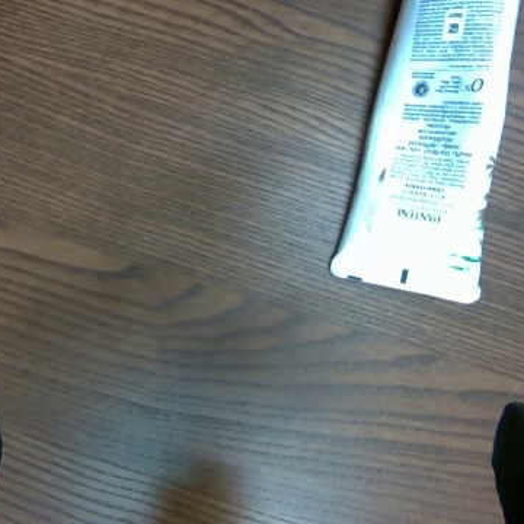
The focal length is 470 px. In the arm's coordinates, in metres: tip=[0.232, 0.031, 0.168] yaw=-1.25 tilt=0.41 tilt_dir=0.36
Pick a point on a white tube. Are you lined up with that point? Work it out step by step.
White tube: at (409, 249)
Where the gripper would land: (243, 307)
Offset right in the image: about 0.085 m
Offset up in the image: about 0.034 m
Image right, in the arm's axes = (cos(yaw), sin(yaw)) = (cos(-1.25), sin(-1.25)) = (0.315, -0.949)
Image up, in the arm's axes = (-sin(yaw), cos(yaw)) = (0.949, 0.315)
Move = offset right * image right + offset up * image up = 0.085 * (0.315, -0.949) + 0.034 * (0.949, 0.315) = (0.059, -0.070) m
Goal = tip + move = (0.232, 0.031) + (0.059, -0.070) = (0.291, -0.039) m
Length of the move = sqrt(0.059^2 + (-0.070)^2) = 0.092 m
Lined up (within 0.02 m)? 0.092 >= 0.02, so no
